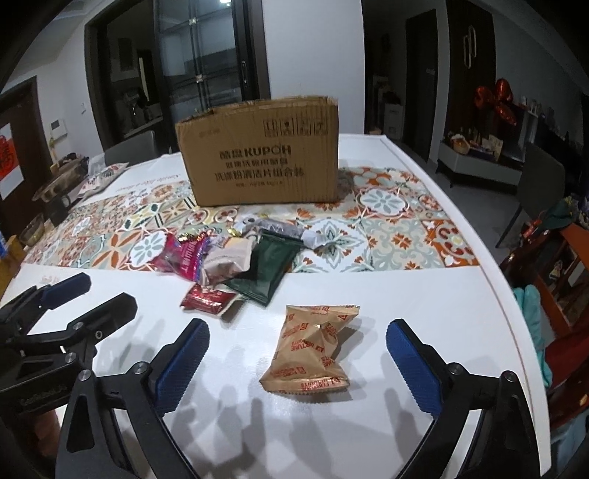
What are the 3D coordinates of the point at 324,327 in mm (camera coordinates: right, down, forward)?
(18, 50, 150)

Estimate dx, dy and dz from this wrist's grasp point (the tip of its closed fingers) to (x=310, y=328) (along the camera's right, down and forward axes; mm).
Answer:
(7, 14, 19)

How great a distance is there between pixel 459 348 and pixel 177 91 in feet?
6.322

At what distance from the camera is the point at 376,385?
15.1 centimetres

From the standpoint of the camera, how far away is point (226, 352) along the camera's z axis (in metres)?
0.181

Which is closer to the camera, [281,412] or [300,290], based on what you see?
[281,412]

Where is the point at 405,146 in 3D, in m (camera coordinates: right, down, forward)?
(1.587, -1.592, 2.829)

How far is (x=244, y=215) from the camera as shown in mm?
333

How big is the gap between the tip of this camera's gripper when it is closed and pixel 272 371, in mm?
54

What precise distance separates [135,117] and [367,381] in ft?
11.478

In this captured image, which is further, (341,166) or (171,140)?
(171,140)

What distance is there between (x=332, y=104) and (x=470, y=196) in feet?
7.595

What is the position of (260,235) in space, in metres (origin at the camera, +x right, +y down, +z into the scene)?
(-0.050, -0.023, 0.294)

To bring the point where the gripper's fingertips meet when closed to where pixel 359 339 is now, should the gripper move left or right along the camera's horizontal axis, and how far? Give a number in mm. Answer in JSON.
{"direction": "right", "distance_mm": 52}

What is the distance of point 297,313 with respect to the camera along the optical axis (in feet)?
0.577

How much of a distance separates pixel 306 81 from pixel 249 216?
1279 mm

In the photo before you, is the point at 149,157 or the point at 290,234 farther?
the point at 149,157

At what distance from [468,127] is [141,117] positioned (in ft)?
13.487

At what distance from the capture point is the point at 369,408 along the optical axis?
13.8cm

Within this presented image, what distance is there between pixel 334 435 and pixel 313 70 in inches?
60.82

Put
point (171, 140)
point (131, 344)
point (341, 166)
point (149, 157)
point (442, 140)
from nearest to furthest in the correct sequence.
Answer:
point (131, 344)
point (341, 166)
point (149, 157)
point (171, 140)
point (442, 140)

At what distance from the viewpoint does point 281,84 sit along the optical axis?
3.659 feet

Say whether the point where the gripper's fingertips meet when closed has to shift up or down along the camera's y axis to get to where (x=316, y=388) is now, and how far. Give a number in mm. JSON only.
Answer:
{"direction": "down", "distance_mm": 55}

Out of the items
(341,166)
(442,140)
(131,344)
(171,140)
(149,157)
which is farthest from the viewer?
(442,140)

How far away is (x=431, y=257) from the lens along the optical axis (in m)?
0.245

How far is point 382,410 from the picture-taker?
0.135 m

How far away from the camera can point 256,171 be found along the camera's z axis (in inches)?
12.08
